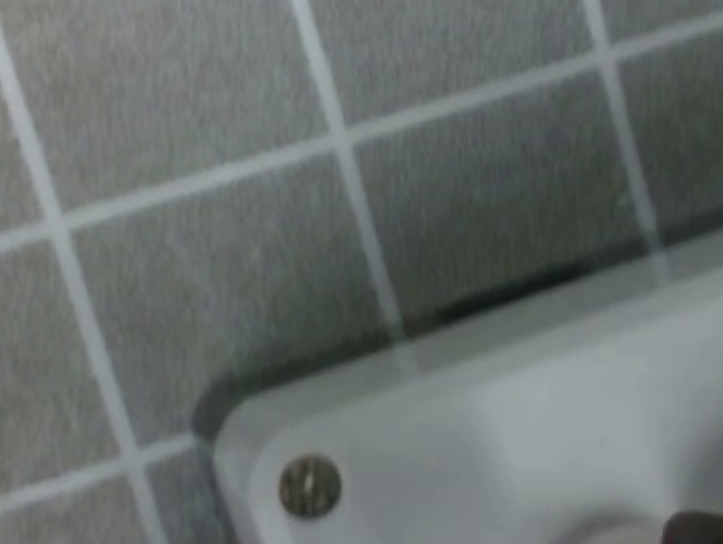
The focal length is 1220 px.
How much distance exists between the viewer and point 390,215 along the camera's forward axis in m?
0.196

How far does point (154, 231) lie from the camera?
0.187 m

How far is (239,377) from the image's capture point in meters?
0.189

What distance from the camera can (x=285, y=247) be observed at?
0.192 metres

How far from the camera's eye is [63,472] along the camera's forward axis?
183 mm

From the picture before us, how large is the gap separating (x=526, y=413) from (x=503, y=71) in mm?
83

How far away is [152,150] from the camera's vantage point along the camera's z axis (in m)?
0.187

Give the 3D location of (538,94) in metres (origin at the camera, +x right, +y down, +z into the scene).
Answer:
(0.028, -0.028, 0.201)

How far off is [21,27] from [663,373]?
107 mm

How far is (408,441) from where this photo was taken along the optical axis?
131mm

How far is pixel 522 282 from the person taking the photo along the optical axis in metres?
0.200

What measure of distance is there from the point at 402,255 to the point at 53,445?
2.45 inches

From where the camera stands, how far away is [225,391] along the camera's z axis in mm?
188

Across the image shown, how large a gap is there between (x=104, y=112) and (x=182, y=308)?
3.2cm

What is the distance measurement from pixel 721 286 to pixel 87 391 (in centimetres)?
9.4

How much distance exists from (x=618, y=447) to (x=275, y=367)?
0.226 ft

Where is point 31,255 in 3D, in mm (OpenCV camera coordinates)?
(-50, -3, 183)

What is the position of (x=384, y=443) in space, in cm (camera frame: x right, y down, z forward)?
(0.3, 1.8, 13.0)
